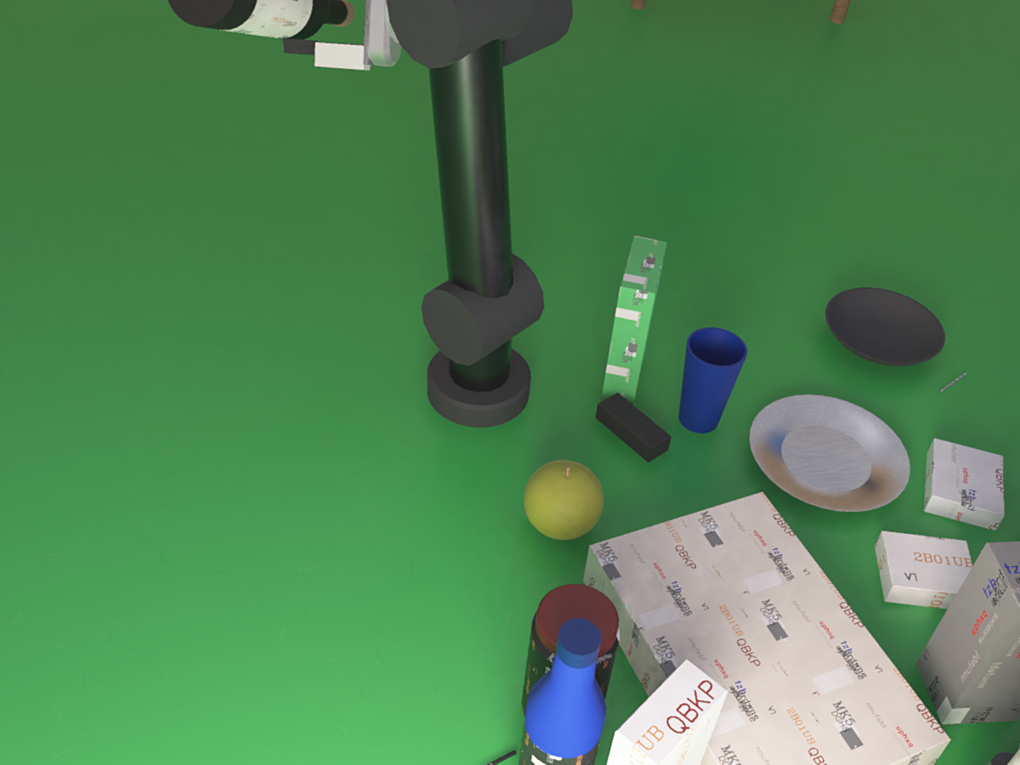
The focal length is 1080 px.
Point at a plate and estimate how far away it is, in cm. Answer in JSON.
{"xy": [830, 453], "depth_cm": 121.1}
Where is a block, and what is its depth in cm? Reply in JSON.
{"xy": [633, 427], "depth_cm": 119.2}
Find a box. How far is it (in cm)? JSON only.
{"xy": [921, 569], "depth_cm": 107.1}
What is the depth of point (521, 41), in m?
1.04
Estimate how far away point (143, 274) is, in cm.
137.0
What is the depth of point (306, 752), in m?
0.92
